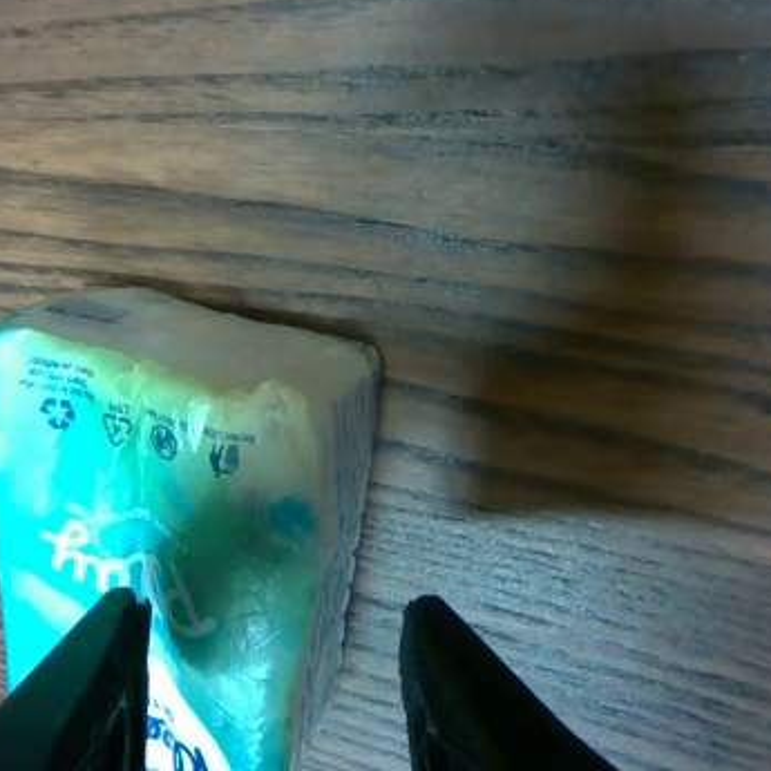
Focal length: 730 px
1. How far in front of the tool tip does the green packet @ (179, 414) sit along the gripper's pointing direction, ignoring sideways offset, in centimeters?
0.5 cm
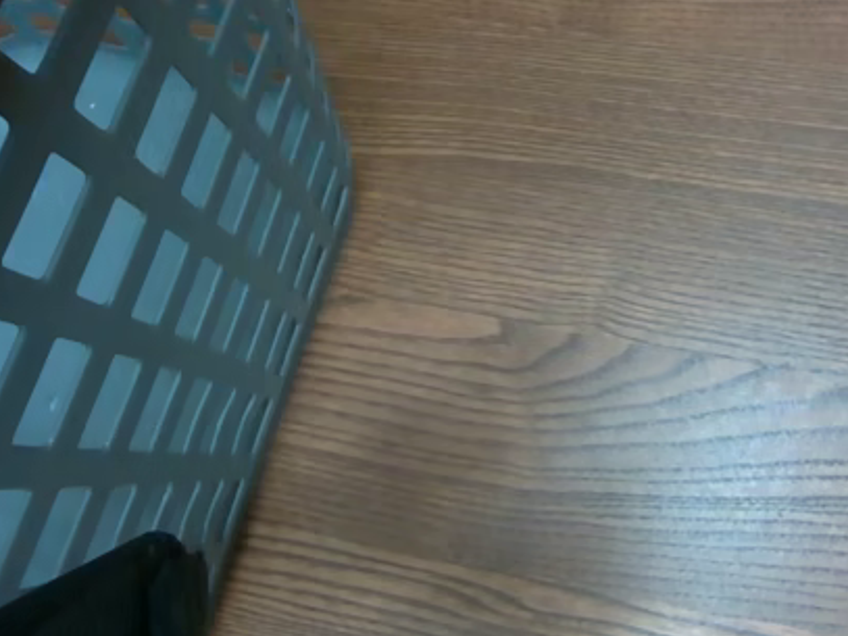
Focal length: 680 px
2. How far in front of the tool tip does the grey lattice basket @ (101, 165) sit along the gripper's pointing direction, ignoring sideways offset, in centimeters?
9.4 cm
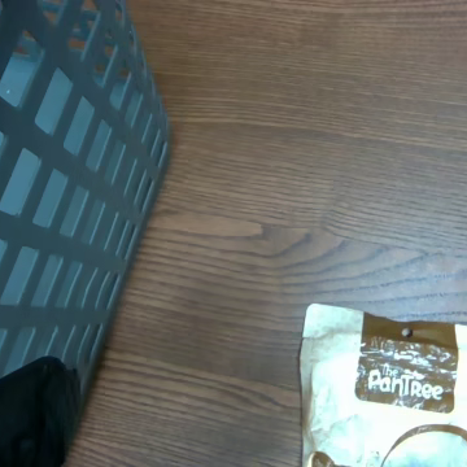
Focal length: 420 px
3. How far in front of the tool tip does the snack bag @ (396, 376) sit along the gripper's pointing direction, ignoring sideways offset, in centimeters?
16.6 cm
